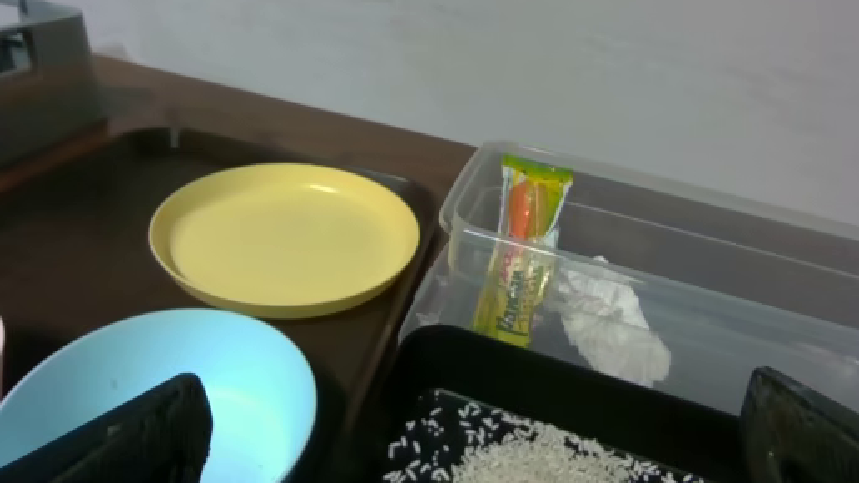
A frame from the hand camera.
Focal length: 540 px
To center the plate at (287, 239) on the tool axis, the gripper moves 13.5 centimeters to the left and 10.8 centimeters down.
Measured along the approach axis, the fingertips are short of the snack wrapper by 25.8 centimeters.
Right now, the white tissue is 25.5 centimeters from the gripper tips.
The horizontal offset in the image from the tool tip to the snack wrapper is 4.6 centimeters to the right.
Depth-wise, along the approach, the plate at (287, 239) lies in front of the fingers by 28.9 centimeters.
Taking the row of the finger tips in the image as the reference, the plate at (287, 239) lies above it.
